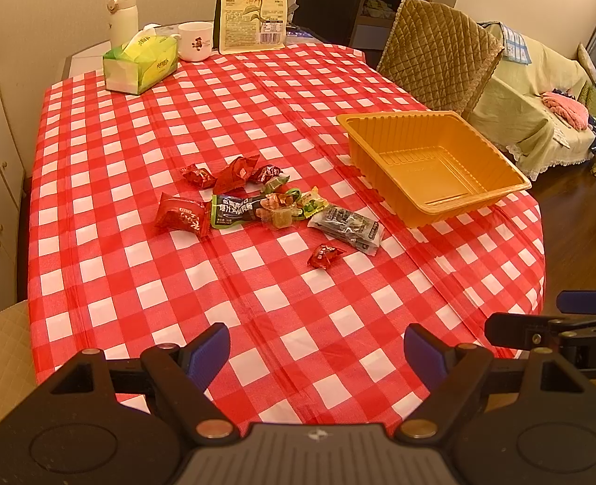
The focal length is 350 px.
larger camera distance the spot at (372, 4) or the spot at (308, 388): the spot at (372, 4)
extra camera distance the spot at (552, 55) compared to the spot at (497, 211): 165.6 cm
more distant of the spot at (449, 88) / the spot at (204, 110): the spot at (449, 88)
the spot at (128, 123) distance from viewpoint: 51.9 cm
